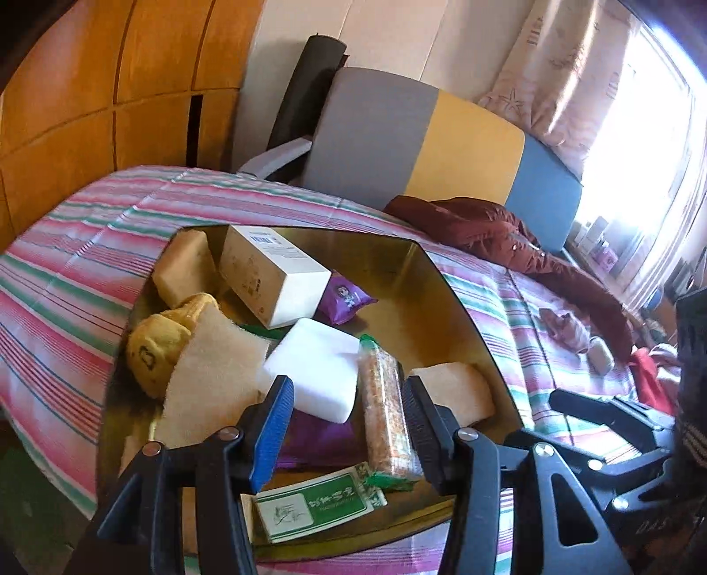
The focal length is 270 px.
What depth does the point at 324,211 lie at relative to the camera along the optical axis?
420 mm

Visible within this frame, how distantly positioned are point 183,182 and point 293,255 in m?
0.377

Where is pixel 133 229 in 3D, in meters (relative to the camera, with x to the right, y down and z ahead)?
(-0.300, -0.112, 0.282)

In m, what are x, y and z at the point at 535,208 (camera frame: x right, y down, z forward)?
(0.747, -0.400, 0.835)

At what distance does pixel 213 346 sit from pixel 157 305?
11.7cm

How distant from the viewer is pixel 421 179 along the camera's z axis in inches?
34.03

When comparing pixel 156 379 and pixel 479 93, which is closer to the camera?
pixel 156 379

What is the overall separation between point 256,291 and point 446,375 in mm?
162

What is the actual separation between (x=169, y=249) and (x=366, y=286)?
213 mm

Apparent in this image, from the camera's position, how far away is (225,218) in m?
0.344

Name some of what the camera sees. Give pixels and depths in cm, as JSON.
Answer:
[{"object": "green packet", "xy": [313, 504], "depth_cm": 11.9}, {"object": "yellow plush", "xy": [154, 345], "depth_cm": 13.2}, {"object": "purple sachet", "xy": [345, 301], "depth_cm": 24.5}, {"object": "tan sponge", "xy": [450, 389], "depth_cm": 18.5}, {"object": "gold tray", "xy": [446, 288], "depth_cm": 25.8}, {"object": "white box", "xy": [269, 278], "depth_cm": 19.7}]

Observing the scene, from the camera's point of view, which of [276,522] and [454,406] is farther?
[454,406]

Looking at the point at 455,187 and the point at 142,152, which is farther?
the point at 455,187

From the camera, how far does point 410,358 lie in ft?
0.836

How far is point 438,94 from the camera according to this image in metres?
0.707

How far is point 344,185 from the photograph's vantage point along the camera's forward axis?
3.021 ft

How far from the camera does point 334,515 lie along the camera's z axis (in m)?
0.117

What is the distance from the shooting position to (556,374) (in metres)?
0.290
